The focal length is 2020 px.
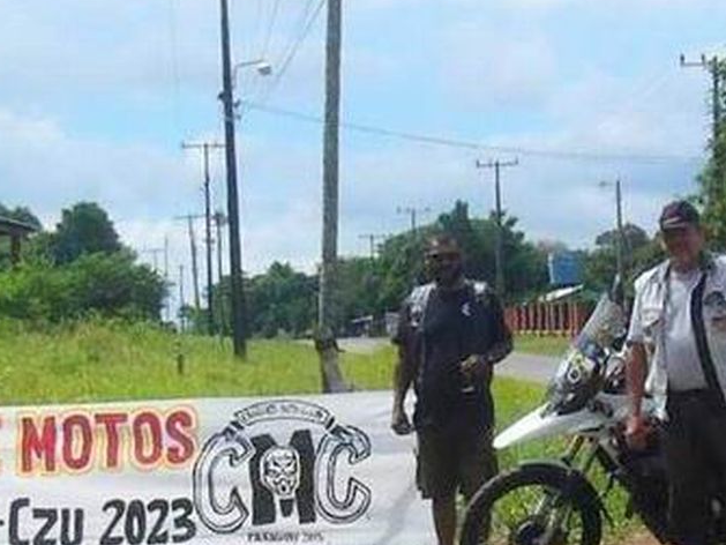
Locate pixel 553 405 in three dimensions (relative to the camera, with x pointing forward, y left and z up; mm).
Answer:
(9821, -930, -651)

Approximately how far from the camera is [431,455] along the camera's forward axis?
32.9 feet

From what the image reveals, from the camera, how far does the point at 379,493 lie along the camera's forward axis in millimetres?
10965

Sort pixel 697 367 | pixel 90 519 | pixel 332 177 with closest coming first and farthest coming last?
pixel 697 367 < pixel 90 519 < pixel 332 177

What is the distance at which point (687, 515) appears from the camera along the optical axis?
8.82 meters

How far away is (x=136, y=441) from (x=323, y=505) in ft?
3.55

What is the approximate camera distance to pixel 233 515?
428 inches

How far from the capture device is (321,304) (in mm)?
26752

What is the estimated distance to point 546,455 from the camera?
11.2m

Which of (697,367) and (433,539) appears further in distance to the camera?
(433,539)

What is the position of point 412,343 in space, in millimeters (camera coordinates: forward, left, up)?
(10054, -248, -354)

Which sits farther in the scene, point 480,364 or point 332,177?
point 332,177

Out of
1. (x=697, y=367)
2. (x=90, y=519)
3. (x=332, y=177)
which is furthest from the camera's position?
(x=332, y=177)

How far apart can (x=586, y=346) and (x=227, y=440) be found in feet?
7.29

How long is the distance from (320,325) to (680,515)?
14754 millimetres

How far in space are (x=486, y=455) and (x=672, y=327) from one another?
1.49m

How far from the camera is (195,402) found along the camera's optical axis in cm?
1116

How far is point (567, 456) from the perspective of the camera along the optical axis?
9.63 m

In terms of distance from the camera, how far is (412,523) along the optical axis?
1091cm

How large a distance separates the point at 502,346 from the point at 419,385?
453 millimetres

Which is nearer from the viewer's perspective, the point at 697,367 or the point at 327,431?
the point at 697,367

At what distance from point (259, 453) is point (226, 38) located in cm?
3754

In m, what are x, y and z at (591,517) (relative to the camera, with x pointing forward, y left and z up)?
(9.46, -1.08, -1.16)
